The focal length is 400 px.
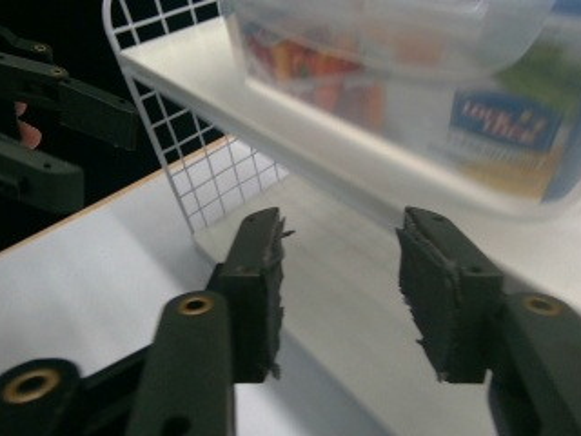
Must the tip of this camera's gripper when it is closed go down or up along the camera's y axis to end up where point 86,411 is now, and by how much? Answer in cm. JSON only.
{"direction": "down", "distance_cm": 2.3}

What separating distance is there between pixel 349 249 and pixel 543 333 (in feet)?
1.02

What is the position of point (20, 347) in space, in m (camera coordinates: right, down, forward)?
(-0.240, 0.116, 0.360)

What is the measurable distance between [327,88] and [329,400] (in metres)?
0.23

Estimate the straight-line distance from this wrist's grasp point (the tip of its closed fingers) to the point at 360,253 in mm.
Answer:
262

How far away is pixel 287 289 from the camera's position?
0.35m

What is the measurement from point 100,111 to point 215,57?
0.283 ft

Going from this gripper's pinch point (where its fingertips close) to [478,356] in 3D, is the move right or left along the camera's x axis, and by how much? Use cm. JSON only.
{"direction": "right", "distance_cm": 2.3}

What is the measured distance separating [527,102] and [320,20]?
8.1 cm

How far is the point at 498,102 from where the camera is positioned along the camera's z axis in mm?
106

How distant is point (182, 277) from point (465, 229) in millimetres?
334

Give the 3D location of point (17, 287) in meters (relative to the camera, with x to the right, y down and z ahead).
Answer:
(-0.279, 0.072, 0.414)

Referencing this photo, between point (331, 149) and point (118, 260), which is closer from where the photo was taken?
point (331, 149)

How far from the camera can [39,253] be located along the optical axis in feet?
1.47

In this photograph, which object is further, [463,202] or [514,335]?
[463,202]

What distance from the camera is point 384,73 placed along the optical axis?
0.13 metres

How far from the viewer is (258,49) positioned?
0.19 meters

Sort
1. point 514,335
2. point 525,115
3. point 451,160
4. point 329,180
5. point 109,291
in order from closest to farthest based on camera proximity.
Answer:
point 514,335
point 525,115
point 451,160
point 329,180
point 109,291

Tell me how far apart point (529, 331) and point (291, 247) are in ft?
1.07

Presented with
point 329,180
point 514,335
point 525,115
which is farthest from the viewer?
point 329,180

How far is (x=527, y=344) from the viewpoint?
0.06 metres

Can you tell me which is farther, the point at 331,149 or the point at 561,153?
the point at 331,149

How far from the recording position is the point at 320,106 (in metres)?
0.17

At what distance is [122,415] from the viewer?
0.06 m

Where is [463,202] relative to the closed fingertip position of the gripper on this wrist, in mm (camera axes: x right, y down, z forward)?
(39, -11, 7)

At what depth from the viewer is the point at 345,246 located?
0.38m

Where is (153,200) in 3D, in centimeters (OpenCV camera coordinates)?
(-16.6, -2.1, 48.8)
